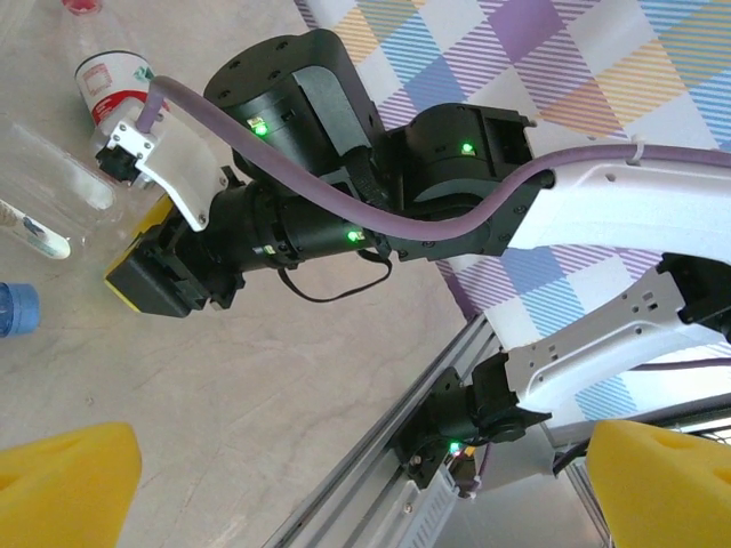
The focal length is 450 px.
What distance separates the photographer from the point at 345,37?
85.3 centimetres

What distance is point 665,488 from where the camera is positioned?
0.071m

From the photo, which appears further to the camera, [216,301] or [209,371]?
[209,371]

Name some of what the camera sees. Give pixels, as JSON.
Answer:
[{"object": "blue cap", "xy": [17, 308]}]

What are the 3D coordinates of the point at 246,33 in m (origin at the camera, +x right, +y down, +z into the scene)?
(-0.162, -0.348, 0.640)

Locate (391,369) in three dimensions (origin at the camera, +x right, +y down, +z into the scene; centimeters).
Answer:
(4.1, 11.9, 56.8)

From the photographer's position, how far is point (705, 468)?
2.69 inches

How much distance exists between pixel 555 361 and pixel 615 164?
0.827 feet

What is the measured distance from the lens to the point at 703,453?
7.3cm

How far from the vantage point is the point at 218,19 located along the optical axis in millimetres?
604

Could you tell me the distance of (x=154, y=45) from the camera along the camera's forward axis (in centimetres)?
49.2

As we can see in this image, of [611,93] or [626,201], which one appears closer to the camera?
[626,201]

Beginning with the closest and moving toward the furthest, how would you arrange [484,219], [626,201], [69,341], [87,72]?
[484,219], [626,201], [69,341], [87,72]

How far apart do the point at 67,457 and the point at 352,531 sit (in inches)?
16.14

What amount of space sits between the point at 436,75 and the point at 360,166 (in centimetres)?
65.3

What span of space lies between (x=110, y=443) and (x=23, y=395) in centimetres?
25.8

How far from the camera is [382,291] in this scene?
2.055 ft

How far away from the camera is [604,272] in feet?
2.410
